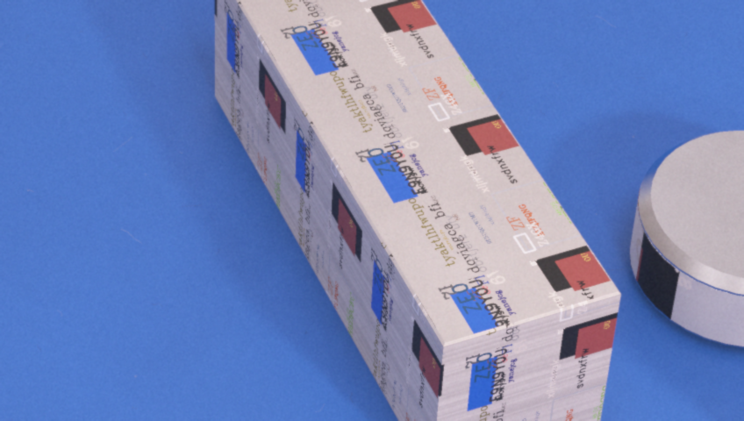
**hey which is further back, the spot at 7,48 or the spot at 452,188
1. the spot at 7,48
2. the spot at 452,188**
1.

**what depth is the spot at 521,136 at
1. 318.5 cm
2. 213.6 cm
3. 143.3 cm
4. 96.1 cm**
4.

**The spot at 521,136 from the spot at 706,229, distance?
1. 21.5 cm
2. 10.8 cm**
2.

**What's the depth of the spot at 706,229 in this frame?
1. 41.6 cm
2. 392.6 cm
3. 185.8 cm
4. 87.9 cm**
4.

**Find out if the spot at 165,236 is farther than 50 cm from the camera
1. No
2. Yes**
2.

